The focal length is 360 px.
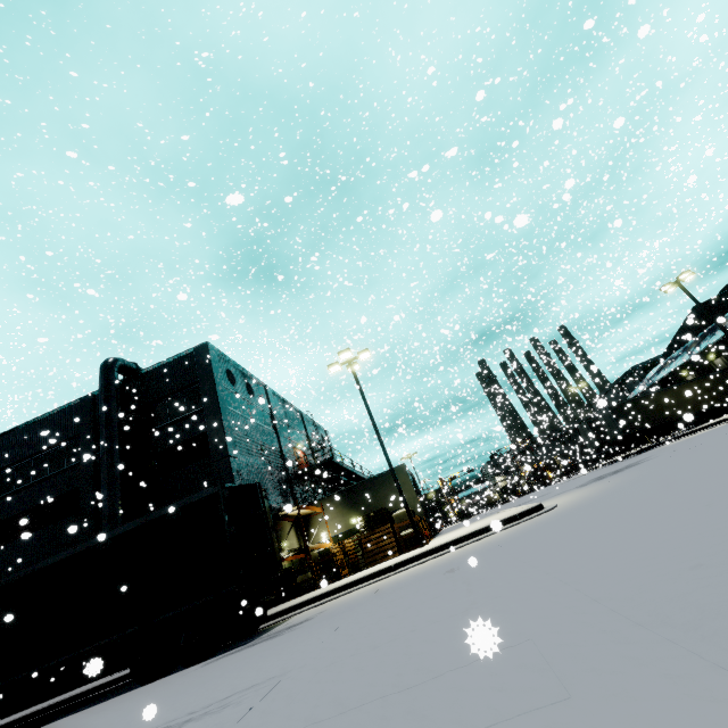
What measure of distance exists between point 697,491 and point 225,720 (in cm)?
582

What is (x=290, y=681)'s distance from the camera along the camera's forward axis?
3.52 meters

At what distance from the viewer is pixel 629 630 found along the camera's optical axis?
6.06 feet

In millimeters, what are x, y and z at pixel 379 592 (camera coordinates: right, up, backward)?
(350, -5194, -8289)

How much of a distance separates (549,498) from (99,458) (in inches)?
986

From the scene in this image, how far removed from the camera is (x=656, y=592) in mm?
2174

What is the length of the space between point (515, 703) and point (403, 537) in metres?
16.4

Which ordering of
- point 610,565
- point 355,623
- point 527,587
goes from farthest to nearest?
1. point 355,623
2. point 527,587
3. point 610,565

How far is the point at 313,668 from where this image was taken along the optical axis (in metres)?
3.70

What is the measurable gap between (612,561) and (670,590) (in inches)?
46.6

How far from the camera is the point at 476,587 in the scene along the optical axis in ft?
14.3

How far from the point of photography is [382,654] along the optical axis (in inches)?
126

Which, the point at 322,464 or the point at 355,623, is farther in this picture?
the point at 322,464

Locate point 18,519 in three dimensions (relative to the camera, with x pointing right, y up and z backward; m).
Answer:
(-19.62, -8.82, -20.69)

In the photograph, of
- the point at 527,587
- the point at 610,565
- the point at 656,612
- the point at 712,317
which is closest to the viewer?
the point at 656,612

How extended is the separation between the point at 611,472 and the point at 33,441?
34.0 metres

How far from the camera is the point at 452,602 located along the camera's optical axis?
4109 mm

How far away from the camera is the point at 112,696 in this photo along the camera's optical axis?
9570mm

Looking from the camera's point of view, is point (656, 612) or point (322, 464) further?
point (322, 464)

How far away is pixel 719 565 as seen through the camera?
218 centimetres

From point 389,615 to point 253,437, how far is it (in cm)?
2029

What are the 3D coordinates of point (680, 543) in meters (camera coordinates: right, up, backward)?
(2.52, -1.43, -2.90)

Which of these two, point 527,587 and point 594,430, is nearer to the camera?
point 527,587
